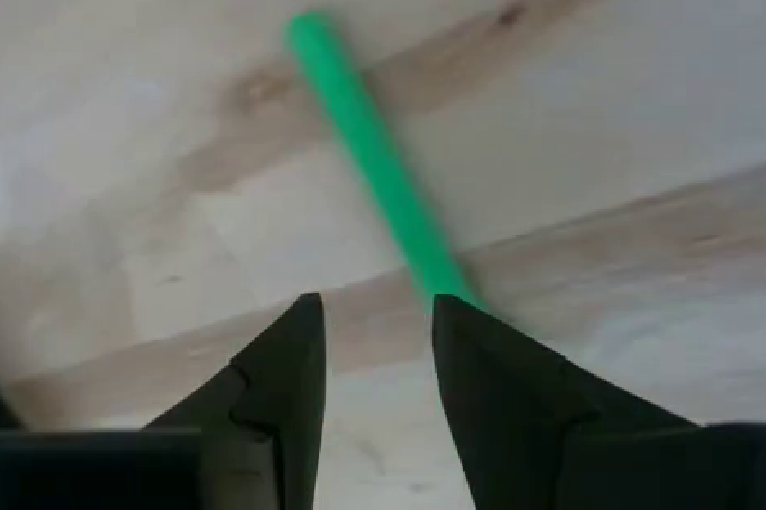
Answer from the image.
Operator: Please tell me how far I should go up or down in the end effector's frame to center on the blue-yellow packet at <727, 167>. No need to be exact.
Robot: I can't tell, because I don't see any blue-yellow packet.
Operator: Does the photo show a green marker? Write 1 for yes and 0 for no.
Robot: 1
